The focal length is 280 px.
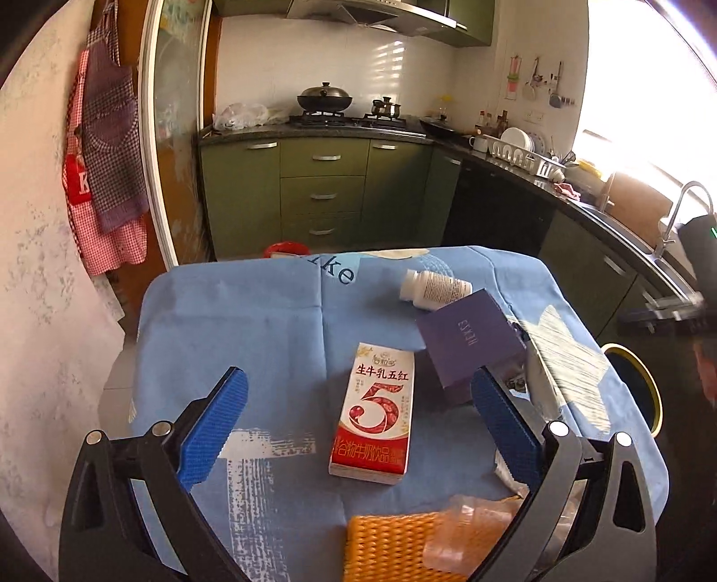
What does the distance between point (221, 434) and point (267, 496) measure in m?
0.128

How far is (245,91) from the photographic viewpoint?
1.276 m

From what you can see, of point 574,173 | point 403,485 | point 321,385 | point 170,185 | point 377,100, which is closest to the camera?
point 403,485

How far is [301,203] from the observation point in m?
1.411

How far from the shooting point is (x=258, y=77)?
1.243 meters

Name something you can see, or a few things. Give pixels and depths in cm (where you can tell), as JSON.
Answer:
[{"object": "white bottle", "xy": [433, 289], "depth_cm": 31.2}, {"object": "clear crumpled wrapper", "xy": [475, 533]}, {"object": "yellow-rimmed bin", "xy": [645, 390]}, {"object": "milk carton", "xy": [374, 417], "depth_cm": 18.9}, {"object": "blue-clothed counter", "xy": [251, 331], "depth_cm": 27.5}, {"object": "purple box", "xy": [471, 343], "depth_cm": 21.5}]

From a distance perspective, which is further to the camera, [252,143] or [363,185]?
[363,185]

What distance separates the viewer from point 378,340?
292 mm

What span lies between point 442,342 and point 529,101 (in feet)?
6.031

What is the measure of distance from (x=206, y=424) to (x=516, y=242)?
48.12 inches

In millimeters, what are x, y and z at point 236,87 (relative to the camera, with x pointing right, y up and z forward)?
(-739, 1306, 1236)

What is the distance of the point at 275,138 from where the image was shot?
114.4 centimetres

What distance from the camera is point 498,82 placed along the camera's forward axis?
4.066 ft

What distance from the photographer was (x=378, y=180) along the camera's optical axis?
1.463 metres

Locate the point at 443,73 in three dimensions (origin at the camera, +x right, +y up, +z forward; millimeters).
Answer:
(682, 1713, 1528)

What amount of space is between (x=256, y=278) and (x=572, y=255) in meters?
1.010

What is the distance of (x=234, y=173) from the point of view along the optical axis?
1.179 meters

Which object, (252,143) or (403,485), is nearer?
(403,485)
